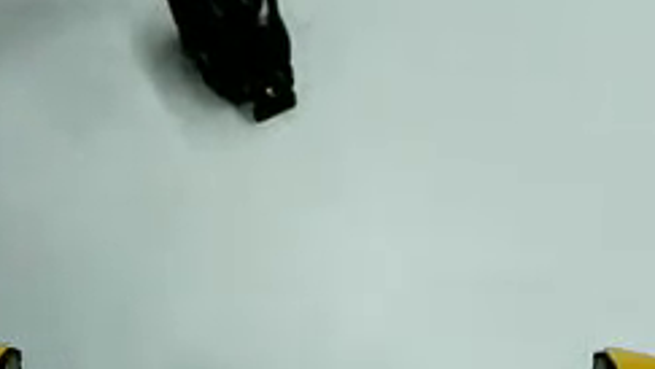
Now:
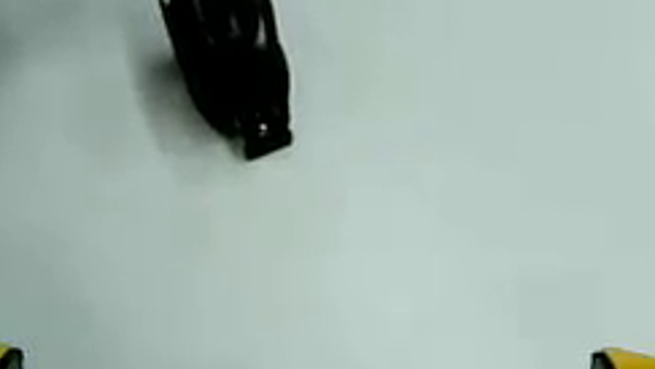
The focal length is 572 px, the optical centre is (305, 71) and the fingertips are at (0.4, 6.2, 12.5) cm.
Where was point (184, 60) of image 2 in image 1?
[188, 37]
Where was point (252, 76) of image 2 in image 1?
[255, 48]
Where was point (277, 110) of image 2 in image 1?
[281, 75]
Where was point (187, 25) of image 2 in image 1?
[192, 2]
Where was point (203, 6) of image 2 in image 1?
out of view
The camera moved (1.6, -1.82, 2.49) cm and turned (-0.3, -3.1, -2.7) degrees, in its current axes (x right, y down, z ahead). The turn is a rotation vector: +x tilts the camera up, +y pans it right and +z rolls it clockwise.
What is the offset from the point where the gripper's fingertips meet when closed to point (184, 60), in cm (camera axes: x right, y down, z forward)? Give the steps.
Match in image 1: (188, 37)
Lens distortion: small
With the camera's turn undone = (188, 37) rotated by (0.3, 3.1, 2.7) degrees = (222, 30)
Disparity in x = 222 − 184 = 38 px
Pixels from centre = 222 − 305 = -83 px
Depth = (focal length × move right − pixels from centre × move ahead) / disparity = (572 × 1.6 − (-83) × 2.49) / 38 = (915.2 − (-206.67)) / 38 = 1121.87 / 38 = 29.5 cm
Right of the camera = (x − centre x) × depth / focal length = (184 − 305) × 29.5 / 572 = -6.2 cm
Down from the camera = (y − centre y) × depth / focal length = (60 − 71) × 29.5 / 572 = -0.6 cm
From the fingertips = (right, down, depth) − fingertips = (-6.2, -0.6, 29.5) − (0.4, 6.2, 12.5) = (-6.6, -6.8, 17.0) cm
Between the fingers? no
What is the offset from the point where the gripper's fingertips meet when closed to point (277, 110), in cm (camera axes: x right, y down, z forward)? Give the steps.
Match in image 1: (281, 75)
Lens distortion: small
With the camera's turn undone = (281, 75) rotated by (0.3, 3.1, 2.7) degrees = (312, 72)
Disparity in y = 72 − 110 = -38 px
Pixels from centre = 72 − 71 = 1 px
Depth = (focal length × move down − pixels from centre × move ahead) / disparity = (572 × (-1.82) − 1 × 2.49) / (-38) = (-1041.04 − 2.49) / (-38) = -1043.53 / (-38) = 27.5 cm
Right of the camera = (x − centre x) × depth / focal length = (277 − 305) × 27.5 / 572 = -1.3 cm
Down from the camera = (y − centre y) × depth / focal length = (110 − 71) × 27.5 / 572 = 1.9 cm
From the fingertips = (right, down, depth) − fingertips = (-1.3, 1.9, 27.5) − (0.4, 6.2, 12.5) = (-1.7, -4.3, 15.0) cm
Between the fingers? no
